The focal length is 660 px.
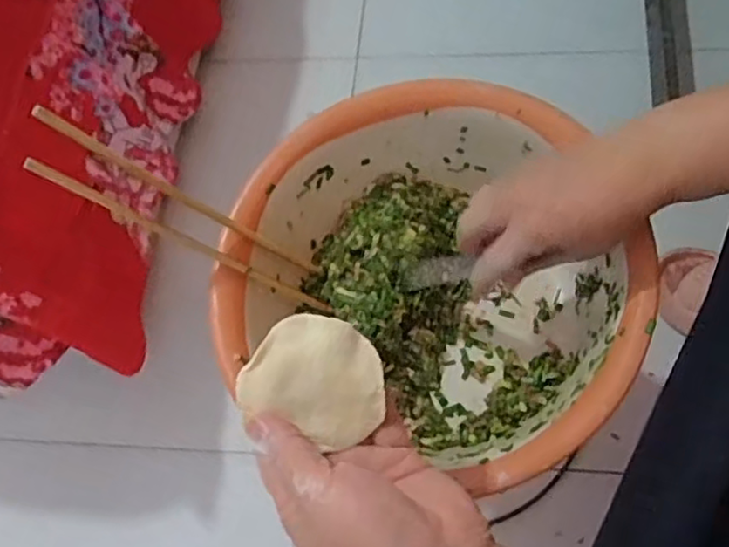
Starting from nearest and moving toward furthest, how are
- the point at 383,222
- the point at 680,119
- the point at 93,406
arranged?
the point at 680,119
the point at 383,222
the point at 93,406

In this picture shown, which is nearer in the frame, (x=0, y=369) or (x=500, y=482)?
(x=500, y=482)

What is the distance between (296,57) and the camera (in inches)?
41.70

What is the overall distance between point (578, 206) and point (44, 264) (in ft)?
1.809

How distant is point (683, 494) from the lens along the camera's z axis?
0.385 meters

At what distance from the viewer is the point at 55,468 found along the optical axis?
2.931ft

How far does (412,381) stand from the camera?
0.508 meters

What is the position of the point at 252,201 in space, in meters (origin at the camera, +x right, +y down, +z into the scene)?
(-0.077, -0.052, 0.488)

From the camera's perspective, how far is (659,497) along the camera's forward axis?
38.9 centimetres

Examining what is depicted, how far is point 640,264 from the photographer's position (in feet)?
1.315

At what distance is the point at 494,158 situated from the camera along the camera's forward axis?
0.519 meters

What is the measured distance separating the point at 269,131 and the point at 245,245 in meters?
0.610

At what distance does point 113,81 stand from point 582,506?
735mm

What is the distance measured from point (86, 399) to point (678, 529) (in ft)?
2.483

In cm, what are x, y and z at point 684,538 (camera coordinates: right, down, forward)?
(19.3, 15.9, 37.7)

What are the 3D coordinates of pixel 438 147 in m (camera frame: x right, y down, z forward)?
(0.062, -0.101, 0.526)

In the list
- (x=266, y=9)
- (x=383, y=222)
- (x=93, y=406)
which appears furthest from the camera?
(x=266, y=9)

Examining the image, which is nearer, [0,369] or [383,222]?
[383,222]

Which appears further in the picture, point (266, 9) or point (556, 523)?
point (266, 9)

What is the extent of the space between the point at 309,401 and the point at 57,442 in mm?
701

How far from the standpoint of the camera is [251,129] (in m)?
1.052

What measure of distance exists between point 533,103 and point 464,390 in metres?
0.222

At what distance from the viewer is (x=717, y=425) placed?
0.386m
